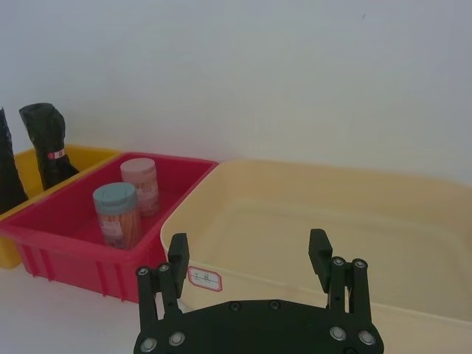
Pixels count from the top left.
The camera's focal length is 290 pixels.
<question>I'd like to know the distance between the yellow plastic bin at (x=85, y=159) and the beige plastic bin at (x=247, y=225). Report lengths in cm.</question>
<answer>About 32.2 cm, straight-line.</answer>
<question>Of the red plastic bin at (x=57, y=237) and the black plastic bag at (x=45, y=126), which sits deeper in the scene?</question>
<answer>The black plastic bag is farther.</answer>
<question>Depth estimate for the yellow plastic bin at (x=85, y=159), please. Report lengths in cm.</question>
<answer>I'd estimate 52.2 cm.</answer>
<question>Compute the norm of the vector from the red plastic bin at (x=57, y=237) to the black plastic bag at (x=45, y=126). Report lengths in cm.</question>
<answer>Looks like 20.6 cm.</answer>
